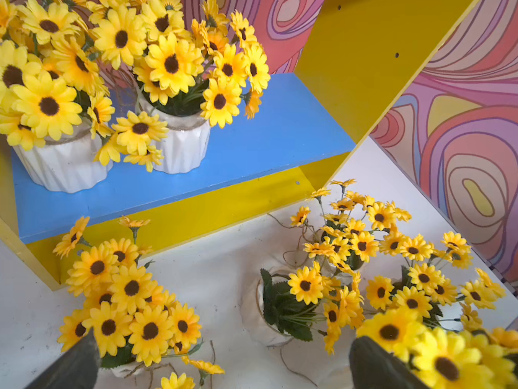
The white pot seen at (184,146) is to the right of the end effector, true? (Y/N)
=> N
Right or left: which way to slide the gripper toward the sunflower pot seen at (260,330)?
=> right
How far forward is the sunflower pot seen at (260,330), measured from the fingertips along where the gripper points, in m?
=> 0.176 meters
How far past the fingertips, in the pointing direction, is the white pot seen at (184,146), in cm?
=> 22.6 centimeters
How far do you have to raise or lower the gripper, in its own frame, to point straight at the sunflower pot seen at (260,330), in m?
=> down: 0.211 meters
